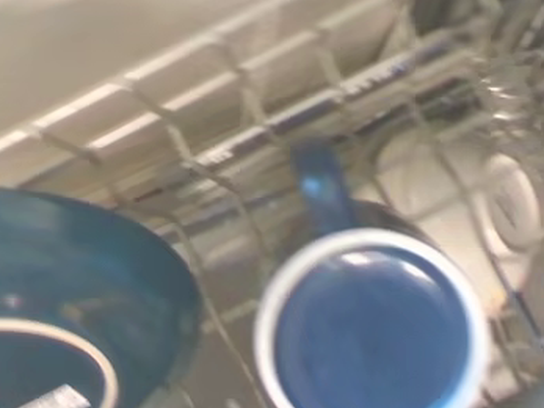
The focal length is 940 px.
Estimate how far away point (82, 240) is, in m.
0.328
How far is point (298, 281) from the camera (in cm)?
34.6
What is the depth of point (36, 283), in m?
0.327
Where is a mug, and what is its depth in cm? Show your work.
Position in the image: (372, 331)
Opposite edges: (271, 398), (422, 240)
Apparent span = √((422 - 271)² + (398 - 240)²) = 219 px
Physical span ≈ 8.1 cm
Depth = focal length · physical span / apparent span = 940 · 8.1 / 219 = 34.8 cm
